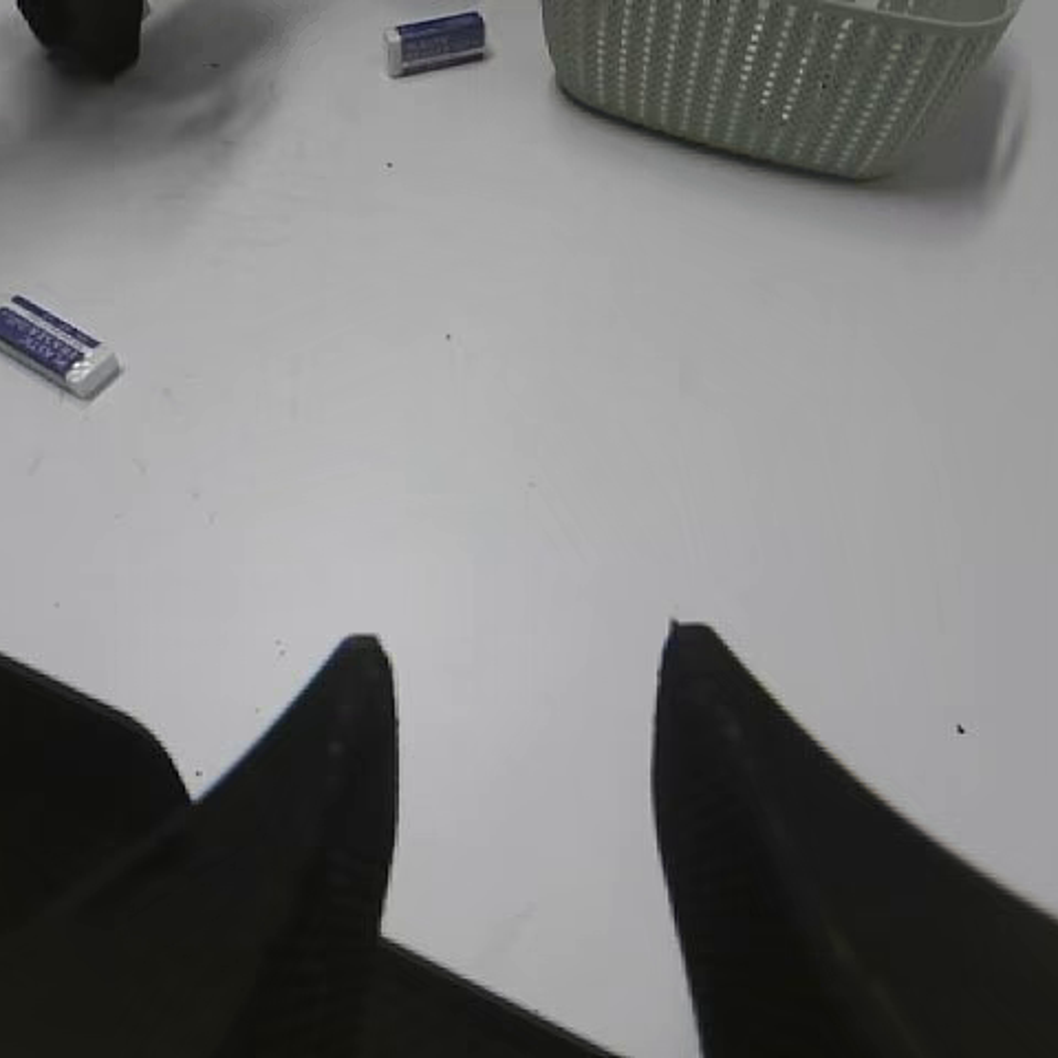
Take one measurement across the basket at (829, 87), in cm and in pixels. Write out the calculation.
Physical size ≈ 17.4 cm
Edges: (565, 89), (959, 89)
Size in the image = 959 − 565 = 394 px
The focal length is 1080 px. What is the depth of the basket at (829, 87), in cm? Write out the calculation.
Distance from the camera = focal length × physical size / size in the image = 1080 × 17.4 / 394 = 47.7 cm
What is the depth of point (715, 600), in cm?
37.9
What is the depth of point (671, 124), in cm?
49.9
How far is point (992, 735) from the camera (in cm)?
35.8
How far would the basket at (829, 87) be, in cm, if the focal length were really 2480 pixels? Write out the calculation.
Distance from the camera = focal length × physical size / size in the image = 2480 × 17.4 / 394 = 109.5 cm
